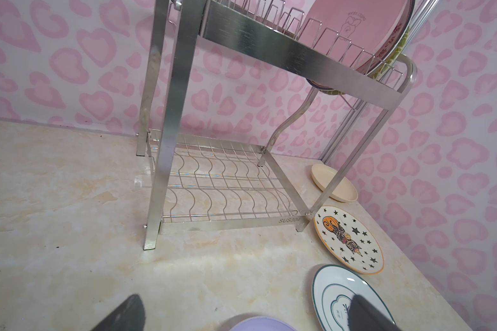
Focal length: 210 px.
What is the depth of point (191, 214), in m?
0.48
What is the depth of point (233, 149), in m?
0.67
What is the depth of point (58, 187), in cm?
40.9
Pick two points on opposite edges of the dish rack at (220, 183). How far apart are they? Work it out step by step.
True size: about 52.4 cm
Edges: (140, 121), (385, 121)
Apparent size = 385 - 140 = 245 px
